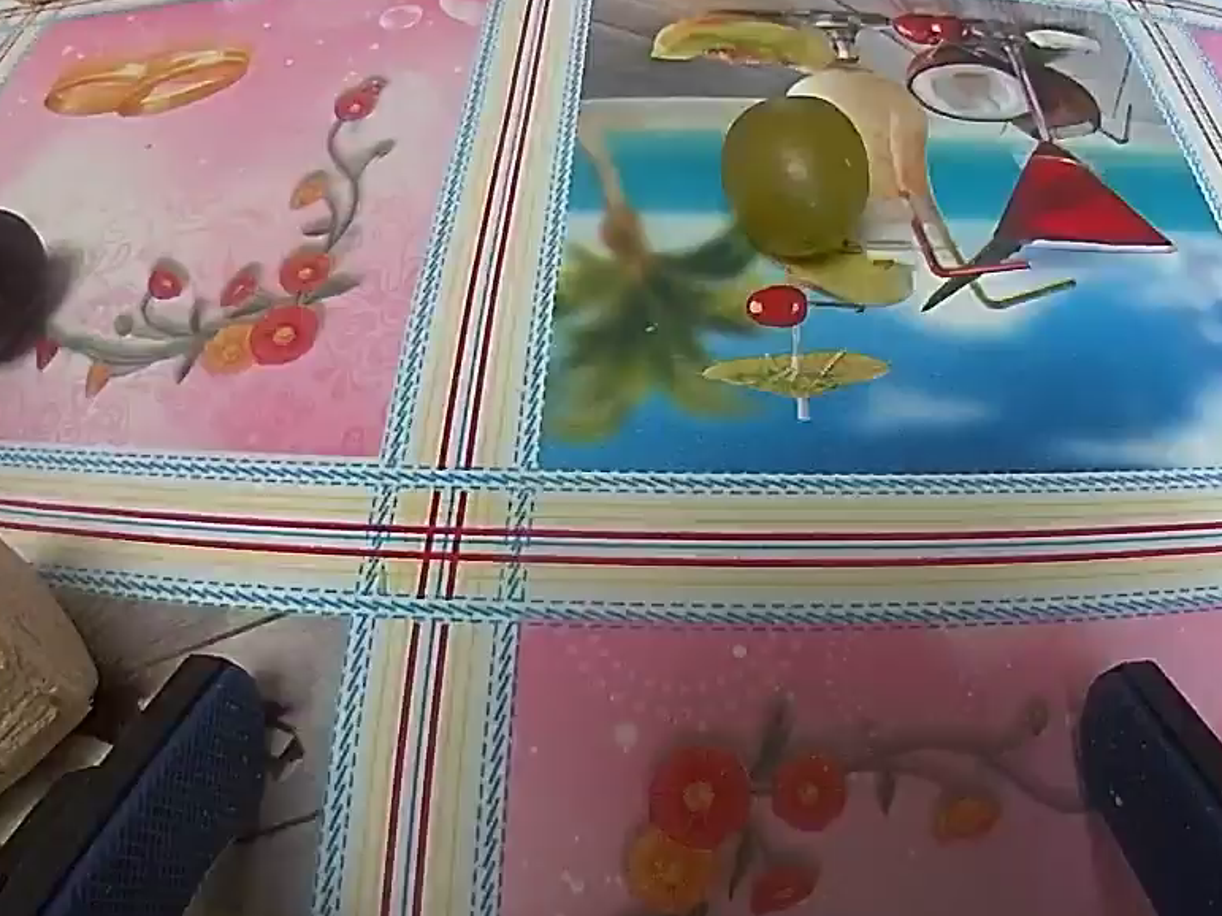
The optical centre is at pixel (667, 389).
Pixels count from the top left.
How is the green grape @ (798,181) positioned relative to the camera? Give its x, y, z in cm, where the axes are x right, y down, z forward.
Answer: (2.0, -3.1, 14.4)
